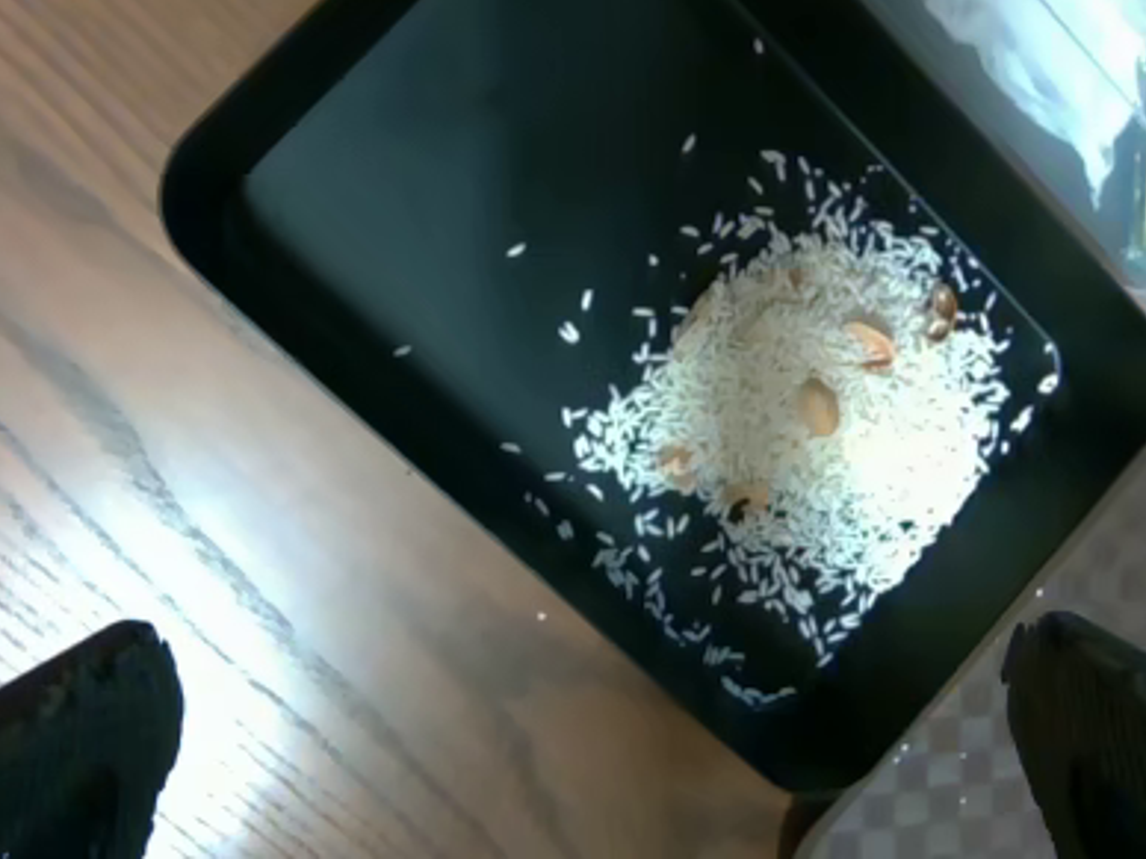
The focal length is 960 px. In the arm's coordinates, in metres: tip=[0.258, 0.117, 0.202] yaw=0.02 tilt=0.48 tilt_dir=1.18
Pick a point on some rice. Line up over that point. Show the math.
Rice: at (881, 444)
Going straight down, the gripper lands at: (444, 426)
Gap right in the image ~ 0.148 m
Gap up in the image ~ -0.008 m
Image right, in the arm's axes = (cos(yaw), sin(yaw)) = (cos(0.02), sin(0.02)) = (1.000, 0.020)
Image up, in the arm's axes = (-sin(yaw), cos(yaw)) = (-0.020, 1.000)
Move = gap right * image right + gap up * image up = 0.148 * (1.000, 0.020) + (-0.008) * (-0.020, 1.000) = (0.148, -0.005) m
Target = tip + move = (0.258, 0.117) + (0.148, -0.005) = (0.406, 0.112) m
Distance to move = sqrt(0.148**2 + (-0.005)**2) = 0.148 m
Already lined up (within 0.02 m)? 0.148 >= 0.02, so no
